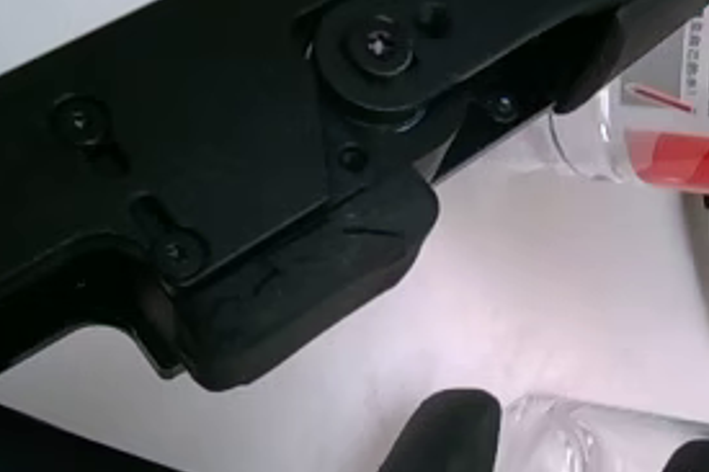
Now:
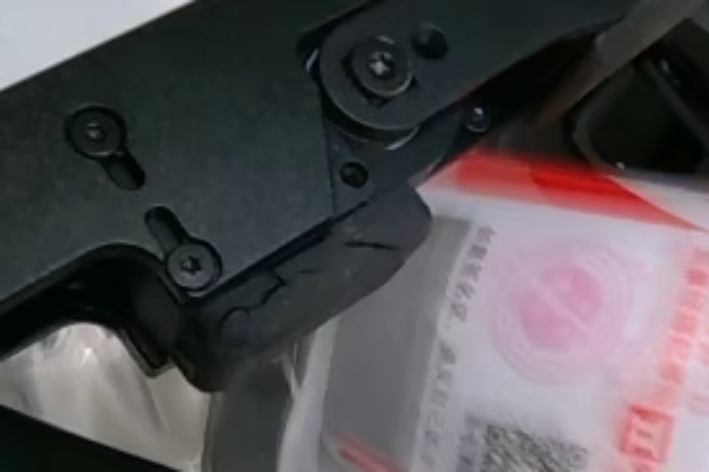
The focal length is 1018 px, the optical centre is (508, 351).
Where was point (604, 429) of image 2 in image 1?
out of view
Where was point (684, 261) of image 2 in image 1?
out of view
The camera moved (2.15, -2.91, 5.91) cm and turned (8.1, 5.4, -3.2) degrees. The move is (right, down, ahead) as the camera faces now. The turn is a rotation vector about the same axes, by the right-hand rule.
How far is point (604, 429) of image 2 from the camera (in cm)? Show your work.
Match in image 1: out of view, so can't triangulate
Depth ≈ 9.3 cm
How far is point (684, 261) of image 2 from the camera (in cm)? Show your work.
Match in image 1: out of view, so can't triangulate
Depth ≈ 9.4 cm
